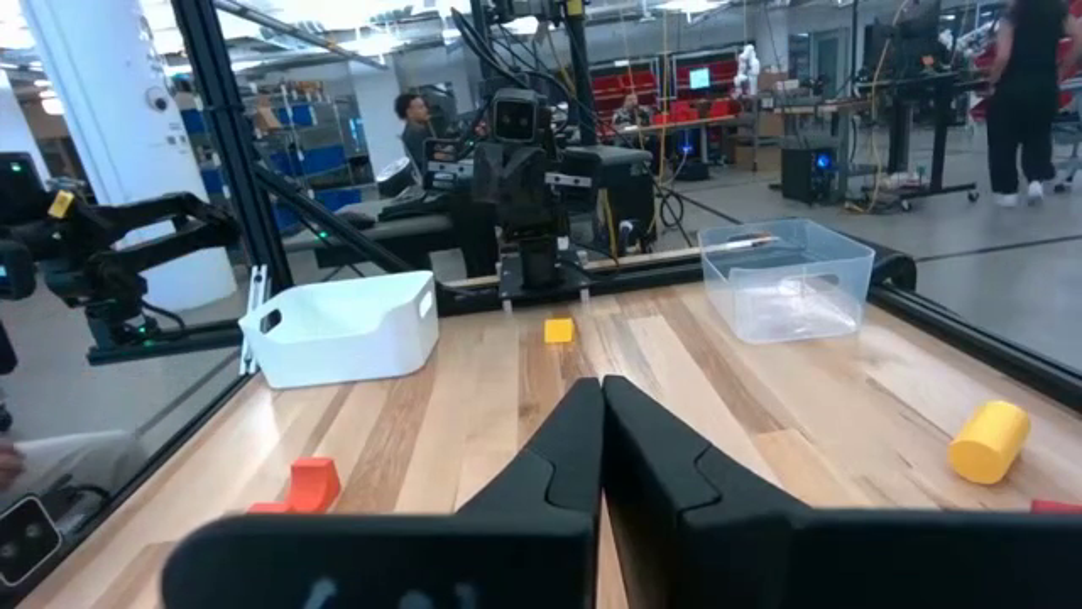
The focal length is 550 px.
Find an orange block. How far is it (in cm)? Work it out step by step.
Pixel: (313, 476)
Endpoints: (291, 484), (338, 484)
Size in pixels = 338 - 291 = 47 px
Physical size ~ 3.3 cm
Distance from the camera = focal length * physical size / size in pixels = 550 * 3.3 / 47 = 38.6 cm
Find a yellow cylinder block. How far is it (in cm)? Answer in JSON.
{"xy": [986, 447], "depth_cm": 32.7}
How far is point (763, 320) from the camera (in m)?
0.552
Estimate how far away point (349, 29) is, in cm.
396.5
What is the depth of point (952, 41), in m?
4.038
